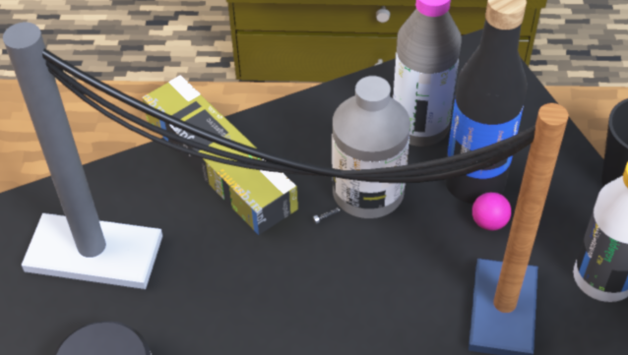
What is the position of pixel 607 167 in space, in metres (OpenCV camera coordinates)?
(0.277, -0.009, 0.967)

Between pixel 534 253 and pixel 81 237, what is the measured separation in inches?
16.36

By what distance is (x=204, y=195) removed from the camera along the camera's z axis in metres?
0.996

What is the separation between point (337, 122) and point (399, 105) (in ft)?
0.189

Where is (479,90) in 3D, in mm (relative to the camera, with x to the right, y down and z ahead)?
(141, -74, 873)

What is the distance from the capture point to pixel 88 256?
3.058 feet

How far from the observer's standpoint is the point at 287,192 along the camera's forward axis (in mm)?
951

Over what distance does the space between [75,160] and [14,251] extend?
0.172m

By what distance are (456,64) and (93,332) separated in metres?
0.412

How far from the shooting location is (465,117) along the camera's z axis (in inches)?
35.55

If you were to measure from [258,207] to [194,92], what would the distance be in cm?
16.1

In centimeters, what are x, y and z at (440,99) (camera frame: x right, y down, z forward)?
(12.1, -7.4, 98.1)

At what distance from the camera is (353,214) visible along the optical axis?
0.977 metres

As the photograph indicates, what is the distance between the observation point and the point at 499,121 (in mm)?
892

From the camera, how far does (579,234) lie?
0.961m

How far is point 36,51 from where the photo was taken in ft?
2.408

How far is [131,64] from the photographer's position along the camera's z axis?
2249mm
